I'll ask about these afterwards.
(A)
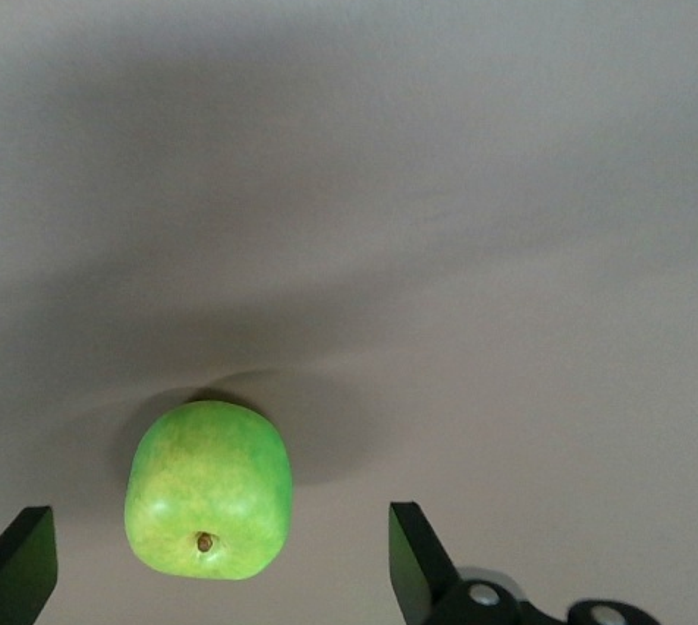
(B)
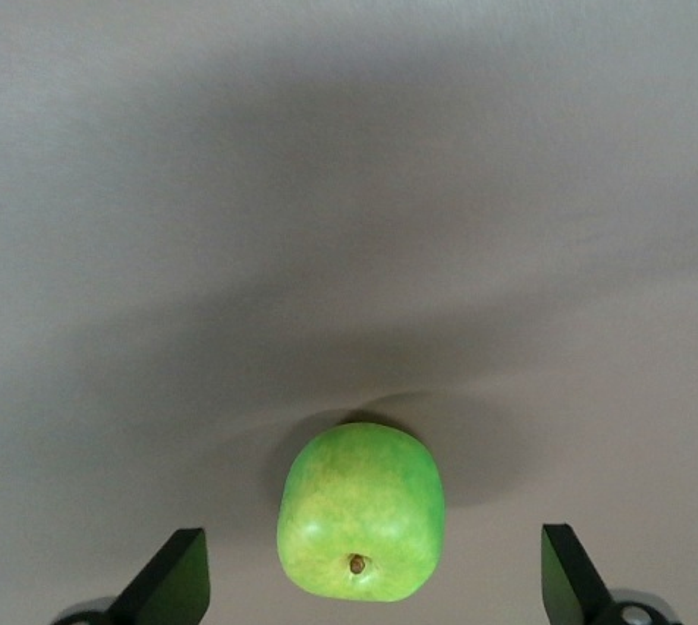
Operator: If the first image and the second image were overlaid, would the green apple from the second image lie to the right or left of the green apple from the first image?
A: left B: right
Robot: B
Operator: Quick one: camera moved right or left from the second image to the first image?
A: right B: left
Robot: A
